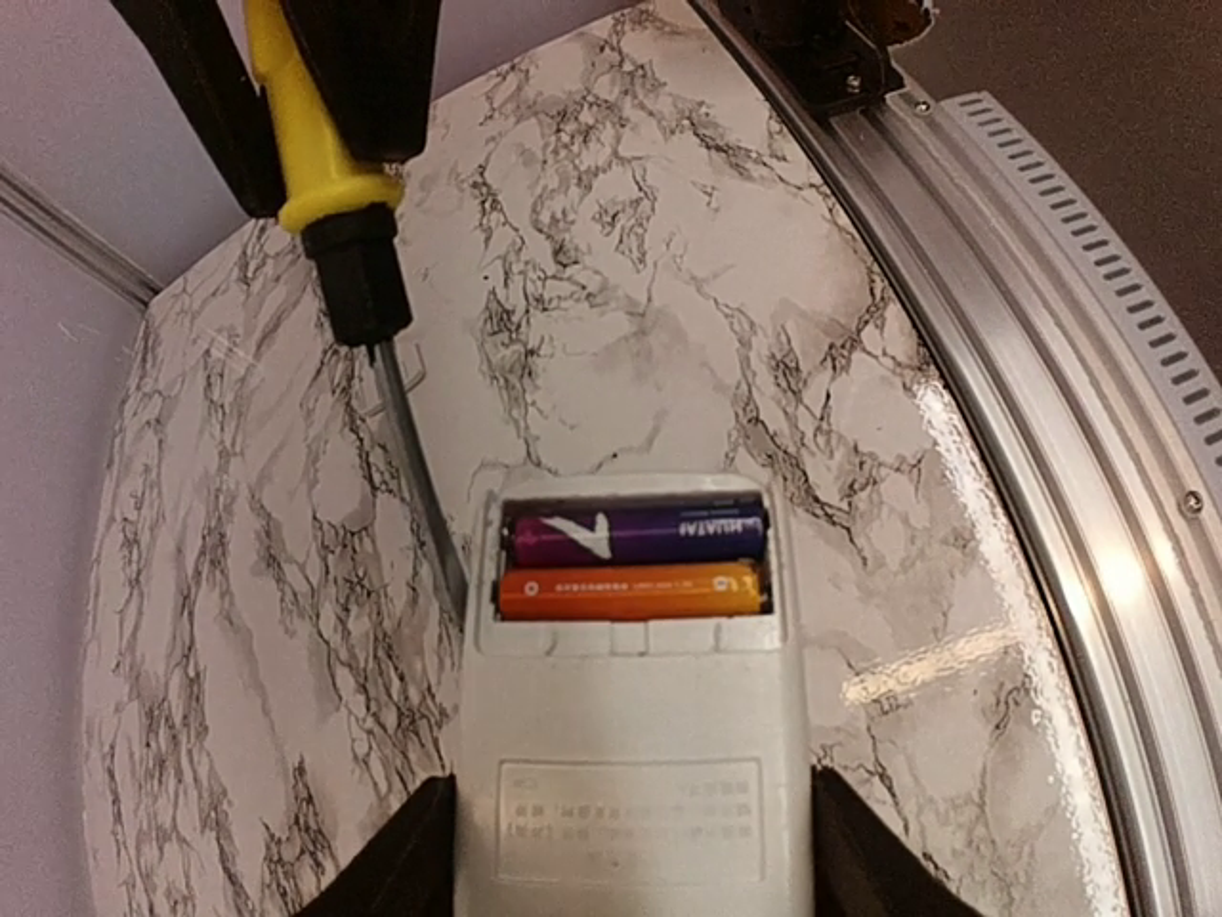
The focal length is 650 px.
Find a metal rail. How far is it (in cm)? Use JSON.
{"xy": [1032, 383], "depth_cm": 25.2}
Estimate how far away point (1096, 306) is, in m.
0.250
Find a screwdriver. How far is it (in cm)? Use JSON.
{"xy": [354, 268], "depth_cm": 8.1}
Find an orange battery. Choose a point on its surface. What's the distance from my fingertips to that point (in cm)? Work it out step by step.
Where the fingertips would meet: pixel (629, 807), depth ~ 9.3 cm
Orange battery: pixel (634, 591), depth ~ 10.2 cm
Ahead = object depth - fingertip depth = 10.2 - 9.3 = 0.9 cm
Right of the fingertips ~ 0.1 cm
Down from the fingertips ~ -3.4 cm
Distance = sqrt(ahead**2 + right**2 + down**2) = sqrt(0.9**2 + 0.1**2 + (-3.4)**2) = 3.5 cm
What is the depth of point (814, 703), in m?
0.240
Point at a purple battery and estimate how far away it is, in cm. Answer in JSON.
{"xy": [634, 533], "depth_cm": 10.7}
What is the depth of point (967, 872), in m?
0.192
